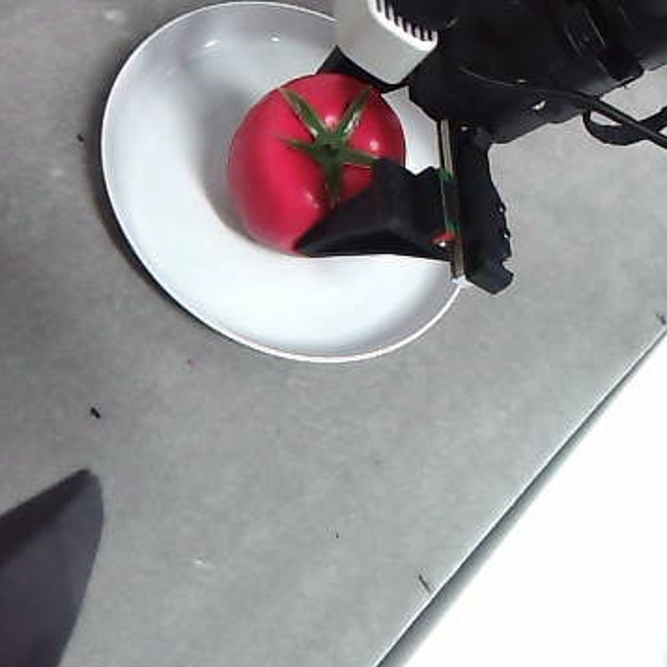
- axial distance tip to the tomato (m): 0.246
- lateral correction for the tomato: left
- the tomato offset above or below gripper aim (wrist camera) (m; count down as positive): -0.003
